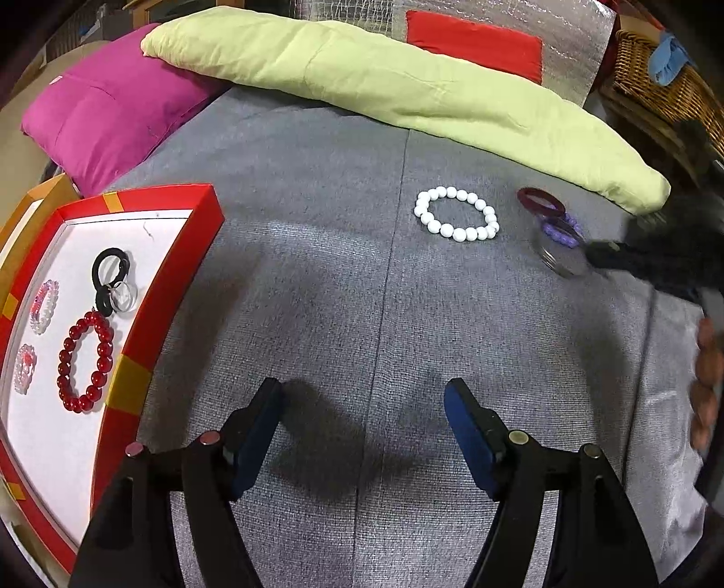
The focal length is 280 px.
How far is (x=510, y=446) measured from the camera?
6.8 centimetres

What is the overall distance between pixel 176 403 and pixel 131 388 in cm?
2.5

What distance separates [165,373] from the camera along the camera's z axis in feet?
0.377

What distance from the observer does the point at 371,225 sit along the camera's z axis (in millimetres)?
181

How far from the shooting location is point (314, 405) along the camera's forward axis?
0.118 metres

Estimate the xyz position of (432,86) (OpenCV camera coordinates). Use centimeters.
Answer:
(8.1, -25.5, 23.3)

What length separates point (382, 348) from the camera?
13.6cm

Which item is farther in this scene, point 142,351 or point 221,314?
point 221,314

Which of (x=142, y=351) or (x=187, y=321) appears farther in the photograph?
(x=187, y=321)

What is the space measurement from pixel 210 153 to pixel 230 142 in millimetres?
27

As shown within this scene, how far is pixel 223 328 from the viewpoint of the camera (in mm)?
133

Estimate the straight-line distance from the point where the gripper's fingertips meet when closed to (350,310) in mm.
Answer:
38

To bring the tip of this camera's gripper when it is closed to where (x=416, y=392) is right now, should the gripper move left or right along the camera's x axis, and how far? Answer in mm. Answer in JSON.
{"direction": "right", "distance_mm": 26}

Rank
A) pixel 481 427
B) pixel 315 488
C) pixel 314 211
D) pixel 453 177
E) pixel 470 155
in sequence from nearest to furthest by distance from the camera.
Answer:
pixel 481 427 < pixel 315 488 < pixel 314 211 < pixel 453 177 < pixel 470 155

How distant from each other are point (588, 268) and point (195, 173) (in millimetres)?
371

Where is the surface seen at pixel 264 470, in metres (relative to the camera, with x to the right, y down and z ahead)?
(-0.042, 0.069, 0.100)

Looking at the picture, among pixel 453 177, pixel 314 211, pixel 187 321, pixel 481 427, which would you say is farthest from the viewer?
pixel 453 177

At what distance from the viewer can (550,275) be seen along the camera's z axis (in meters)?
0.172

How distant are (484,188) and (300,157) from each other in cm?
17.2

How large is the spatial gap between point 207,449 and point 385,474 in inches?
2.92

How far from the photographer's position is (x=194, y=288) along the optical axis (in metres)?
0.143

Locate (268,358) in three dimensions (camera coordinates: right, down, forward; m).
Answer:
(-0.045, 0.023, 0.127)

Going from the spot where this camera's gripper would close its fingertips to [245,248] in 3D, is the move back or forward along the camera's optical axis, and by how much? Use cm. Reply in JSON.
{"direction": "forward", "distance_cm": 3.1}

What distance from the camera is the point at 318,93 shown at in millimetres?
253

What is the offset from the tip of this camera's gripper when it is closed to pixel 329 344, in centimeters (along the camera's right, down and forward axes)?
(-1.6, -1.8, 0.4)

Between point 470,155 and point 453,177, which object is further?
point 470,155

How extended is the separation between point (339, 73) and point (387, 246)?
0.768 ft
